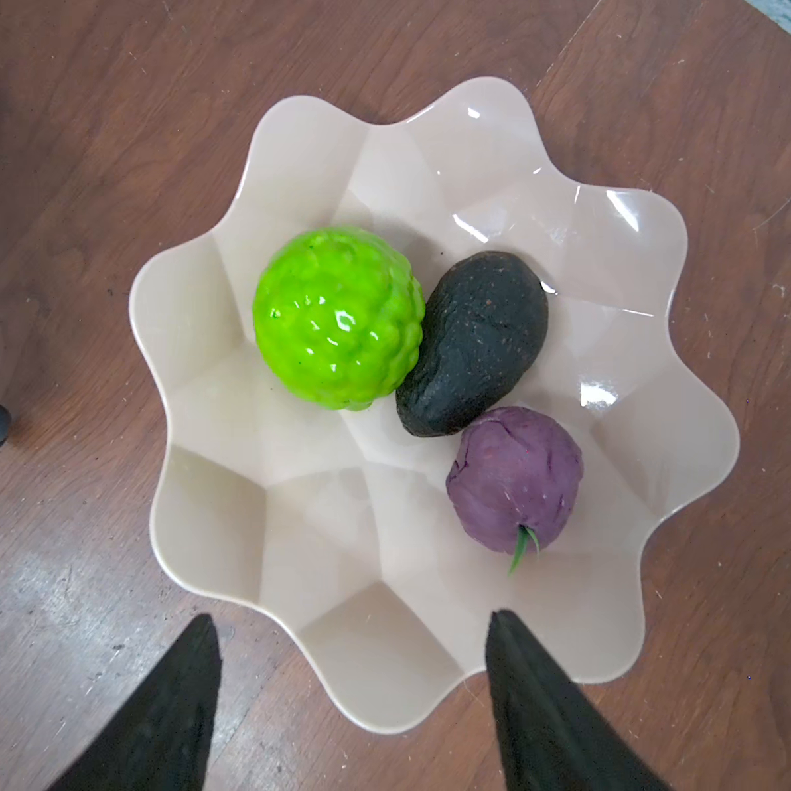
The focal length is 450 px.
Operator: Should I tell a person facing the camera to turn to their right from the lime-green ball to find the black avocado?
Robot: no
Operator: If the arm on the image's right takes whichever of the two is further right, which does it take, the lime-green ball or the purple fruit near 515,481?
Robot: the purple fruit
